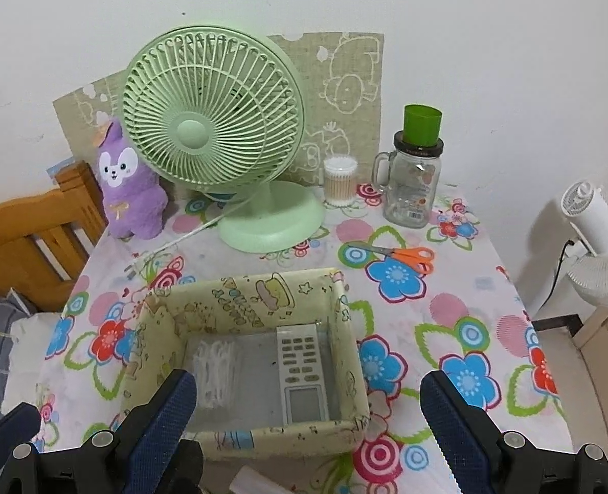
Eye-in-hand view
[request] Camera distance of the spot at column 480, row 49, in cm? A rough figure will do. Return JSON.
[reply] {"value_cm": 40}
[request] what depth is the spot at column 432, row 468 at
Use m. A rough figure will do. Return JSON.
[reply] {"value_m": 0.23}
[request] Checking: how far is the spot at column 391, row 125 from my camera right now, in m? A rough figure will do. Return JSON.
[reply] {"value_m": 0.52}
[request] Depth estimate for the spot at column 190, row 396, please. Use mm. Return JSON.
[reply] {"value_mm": 102}
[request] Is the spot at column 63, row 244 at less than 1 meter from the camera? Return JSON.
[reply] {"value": true}
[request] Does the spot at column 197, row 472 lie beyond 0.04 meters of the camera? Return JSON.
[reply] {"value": true}
